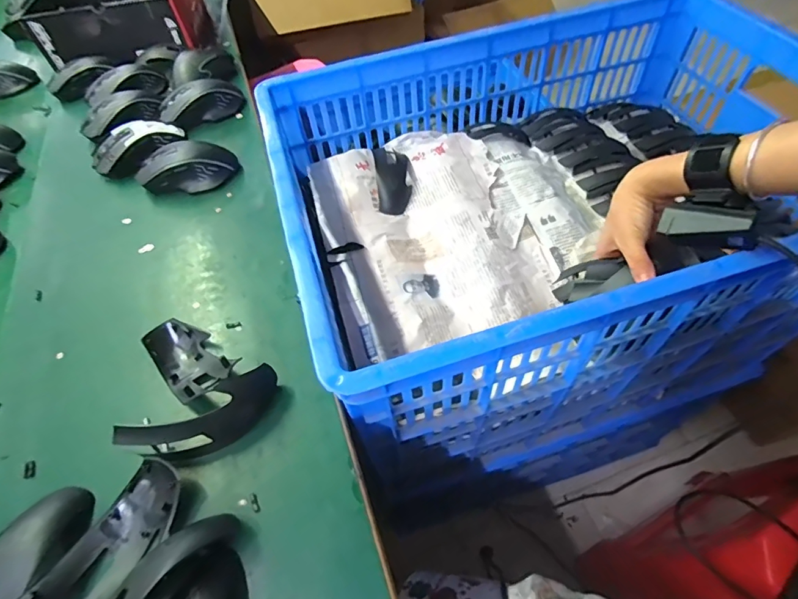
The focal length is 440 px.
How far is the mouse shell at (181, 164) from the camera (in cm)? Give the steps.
Edges: (138, 171), (240, 169)
True size ≈ 12.6 cm
Size in pixels = sqrt((240 - 138)^2 + (171 - 169)^2) = 102 px
Distance from the camera = focal length * true size / size in pixels = 440 * 12.6 / 102 = 54.4 cm
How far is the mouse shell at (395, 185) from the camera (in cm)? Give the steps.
Edges: (390, 150), (397, 215)
True size ≈ 9.1 cm
Size in pixels = sqrt((397 - 390)^2 + (215 - 150)^2) = 65 px
Distance from the camera = focal length * true size / size in pixels = 440 * 9.1 / 65 = 61.6 cm
